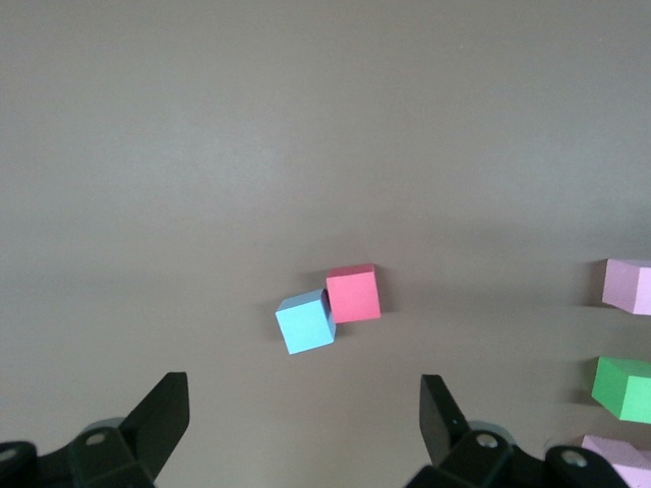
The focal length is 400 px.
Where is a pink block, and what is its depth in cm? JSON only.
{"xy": [351, 284], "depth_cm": 49.0}
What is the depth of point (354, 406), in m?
0.57
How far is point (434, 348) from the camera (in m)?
0.56
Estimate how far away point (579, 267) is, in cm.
52.9
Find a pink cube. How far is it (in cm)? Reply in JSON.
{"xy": [627, 287], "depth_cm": 48.8}
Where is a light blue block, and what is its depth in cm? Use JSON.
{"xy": [303, 315], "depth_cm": 49.8}
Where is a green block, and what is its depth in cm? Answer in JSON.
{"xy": [623, 381], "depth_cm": 49.4}
